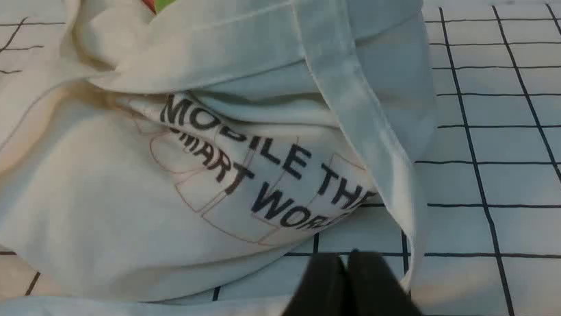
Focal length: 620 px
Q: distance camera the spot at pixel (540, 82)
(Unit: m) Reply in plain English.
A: Measured from the camera, the spot at pixel (540, 82) is 0.418 metres away.
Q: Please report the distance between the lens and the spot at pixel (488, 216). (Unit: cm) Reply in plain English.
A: Along the camera's viewing axis, the spot at pixel (488, 216) is 32.0 centimetres out.
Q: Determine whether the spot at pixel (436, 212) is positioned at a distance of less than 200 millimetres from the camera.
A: nope
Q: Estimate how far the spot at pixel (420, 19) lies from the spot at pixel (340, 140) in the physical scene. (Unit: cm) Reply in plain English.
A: Measured in 3D, the distance from the spot at pixel (340, 140) to the spot at pixel (420, 19) is 6.8 centimetres.
